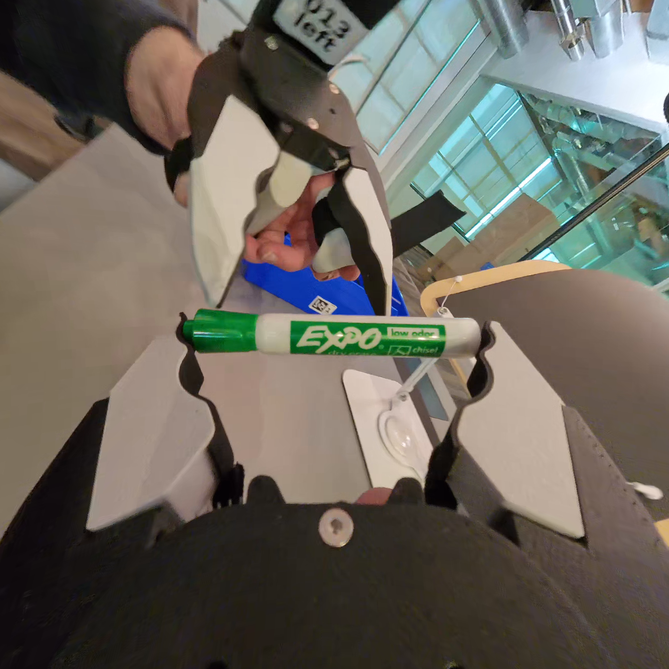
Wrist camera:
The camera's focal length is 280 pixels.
The blue bin at [325, 293] further away than the surface at [14, 45]? -> yes
Taking 30 cm as the threshold, is the green cap at [224, 332] beyond it from the camera? -> no
Which lies at the greater depth: the white base plate at [365, 416] or the surface at [562, 255]? Tell me briefly. -> The surface at [562, 255] lies farther out.
From the camera's viewpoint, is the grey table at [90, 289] closer in than the surface at [632, 200]? -> yes
